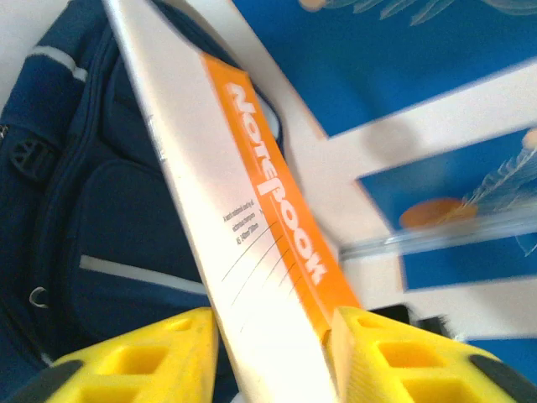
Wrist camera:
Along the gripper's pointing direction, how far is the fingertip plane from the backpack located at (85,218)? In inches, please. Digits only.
5.8
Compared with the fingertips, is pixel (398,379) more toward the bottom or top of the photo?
bottom
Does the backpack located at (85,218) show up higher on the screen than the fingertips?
yes
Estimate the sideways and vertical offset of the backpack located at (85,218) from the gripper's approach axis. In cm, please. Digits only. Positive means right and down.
(-14.4, 5.2)
